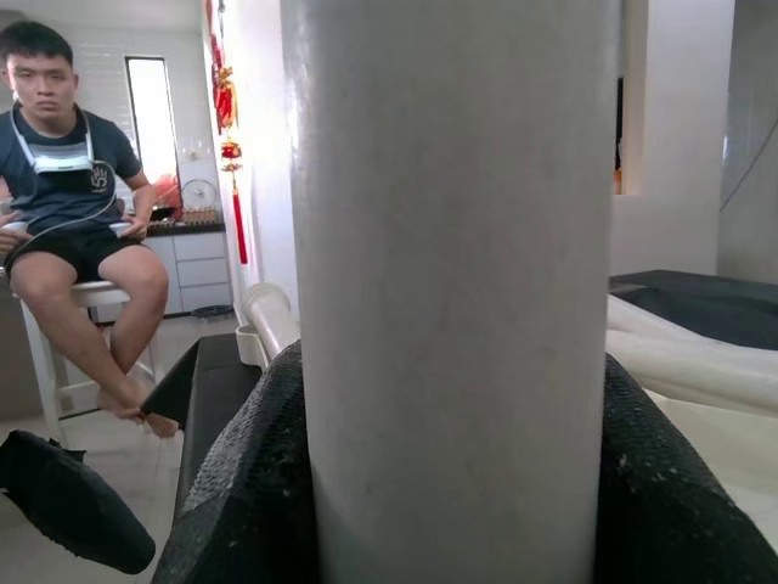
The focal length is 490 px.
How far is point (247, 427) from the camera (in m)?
0.063
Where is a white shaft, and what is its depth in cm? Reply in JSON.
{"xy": [481, 449], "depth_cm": 5.3}
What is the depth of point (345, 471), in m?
0.056
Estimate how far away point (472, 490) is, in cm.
5.4
